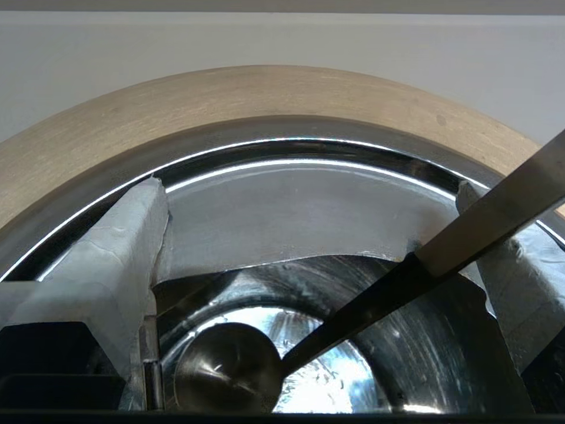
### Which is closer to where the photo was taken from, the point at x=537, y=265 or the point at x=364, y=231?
The point at x=537, y=265.

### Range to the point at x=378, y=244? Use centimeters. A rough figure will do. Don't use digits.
Twelve centimetres.

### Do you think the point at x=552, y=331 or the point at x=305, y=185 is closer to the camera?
The point at x=552, y=331.

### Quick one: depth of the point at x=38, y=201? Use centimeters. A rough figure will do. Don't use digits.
Ten centimetres.

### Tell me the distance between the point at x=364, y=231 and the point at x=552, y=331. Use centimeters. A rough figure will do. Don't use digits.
Six centimetres.

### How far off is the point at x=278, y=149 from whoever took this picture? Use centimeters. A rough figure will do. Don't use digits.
Twelve centimetres.

